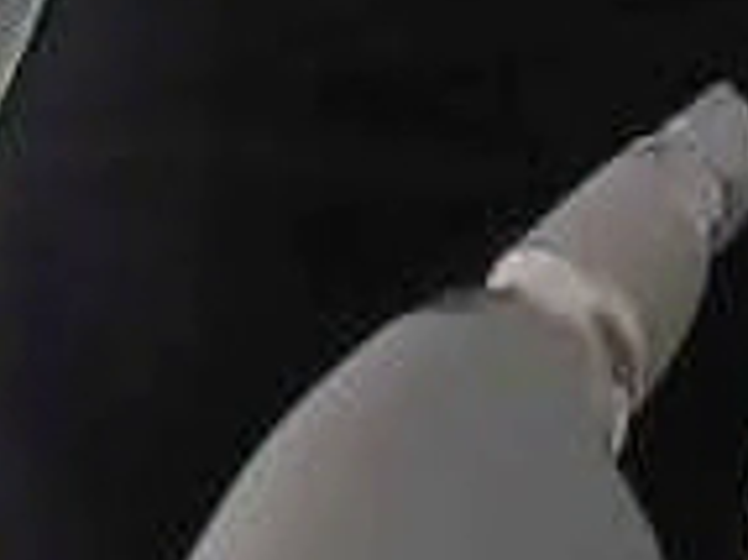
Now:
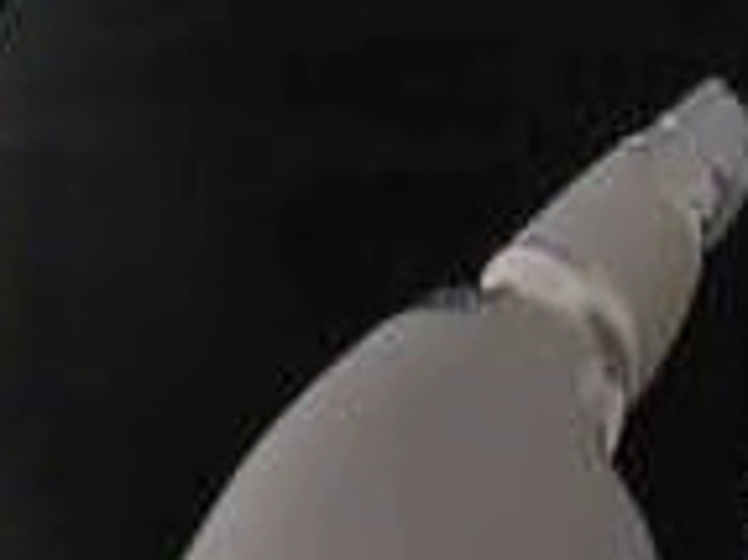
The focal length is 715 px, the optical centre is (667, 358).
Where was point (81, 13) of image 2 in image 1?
[116, 32]
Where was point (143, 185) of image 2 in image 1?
[182, 204]
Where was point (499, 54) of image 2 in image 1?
[538, 75]
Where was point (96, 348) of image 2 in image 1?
[135, 365]
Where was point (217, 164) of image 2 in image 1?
[255, 184]
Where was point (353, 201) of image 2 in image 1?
[393, 221]
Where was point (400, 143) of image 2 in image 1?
[440, 164]
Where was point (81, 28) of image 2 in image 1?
[116, 48]
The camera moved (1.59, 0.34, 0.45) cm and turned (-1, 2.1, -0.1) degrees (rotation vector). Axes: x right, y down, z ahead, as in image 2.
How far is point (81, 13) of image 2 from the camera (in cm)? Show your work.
Match in image 1: (116, 32)
Lens distortion: too large to triangulate
Depth by eye: about 100.0 cm
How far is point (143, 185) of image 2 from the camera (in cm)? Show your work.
Match in image 1: (182, 204)
Lens distortion: too large to triangulate
Depth by eye: about 82.0 cm
